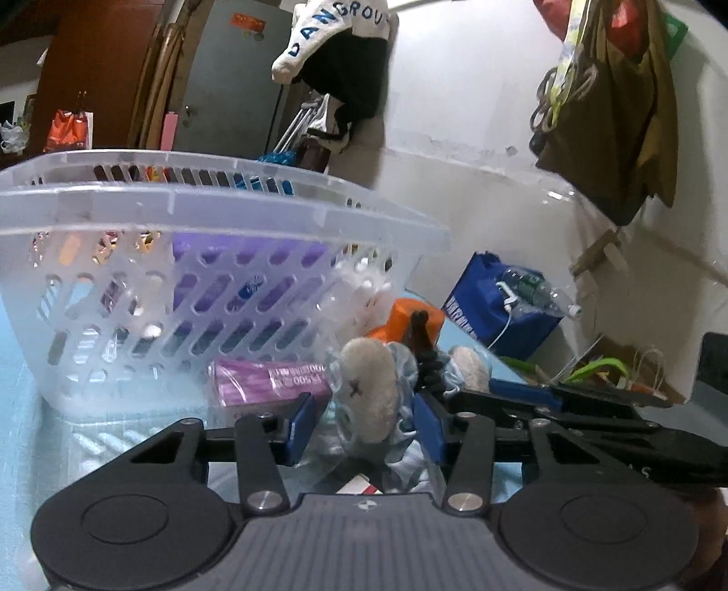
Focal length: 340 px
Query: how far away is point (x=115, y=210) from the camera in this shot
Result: 3.5 in.
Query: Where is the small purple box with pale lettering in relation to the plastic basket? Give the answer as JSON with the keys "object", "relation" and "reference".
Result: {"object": "small purple box", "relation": "next to", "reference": "plastic basket"}
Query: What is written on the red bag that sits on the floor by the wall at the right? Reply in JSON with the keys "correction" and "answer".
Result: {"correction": "The bag by the wall at the right is blue, not red.", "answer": "It has white lettering, but it is too unclear to read with certainty."}
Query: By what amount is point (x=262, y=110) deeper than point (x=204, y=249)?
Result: 78.1 in.
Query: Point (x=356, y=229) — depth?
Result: 6.1 in.
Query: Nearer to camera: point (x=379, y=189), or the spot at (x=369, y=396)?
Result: The spot at (x=369, y=396).
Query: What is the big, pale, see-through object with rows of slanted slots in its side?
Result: It is a translucent plastic basket.
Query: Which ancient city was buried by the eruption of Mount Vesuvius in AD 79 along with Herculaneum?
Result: Pompeii
